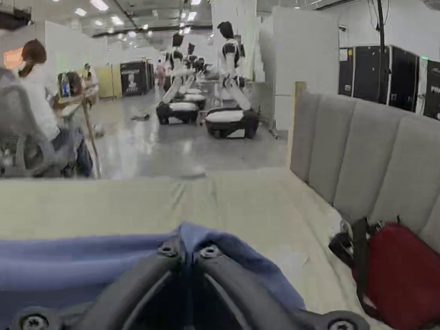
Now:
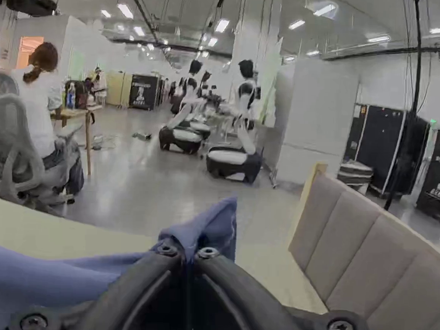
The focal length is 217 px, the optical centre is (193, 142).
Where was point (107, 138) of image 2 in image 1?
[107, 126]
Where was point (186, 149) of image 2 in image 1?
[185, 119]
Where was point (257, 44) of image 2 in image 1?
[235, 9]
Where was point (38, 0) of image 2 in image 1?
[11, 14]
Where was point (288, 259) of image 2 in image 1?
[290, 176]
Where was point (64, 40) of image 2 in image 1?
[46, 46]
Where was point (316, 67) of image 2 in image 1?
[293, 16]
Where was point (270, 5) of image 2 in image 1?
out of view
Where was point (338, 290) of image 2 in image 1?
[340, 187]
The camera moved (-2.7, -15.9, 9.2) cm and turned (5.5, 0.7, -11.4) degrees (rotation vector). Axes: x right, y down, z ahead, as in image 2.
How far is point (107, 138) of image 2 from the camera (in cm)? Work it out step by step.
Match in image 1: (107, 126)
Lens distortion: too large to triangulate
Estimated depth: about 359.5 cm
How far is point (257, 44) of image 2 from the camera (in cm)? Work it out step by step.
Match in image 1: (235, 9)
Lens distortion: too large to triangulate
Estimated depth: about 512.0 cm
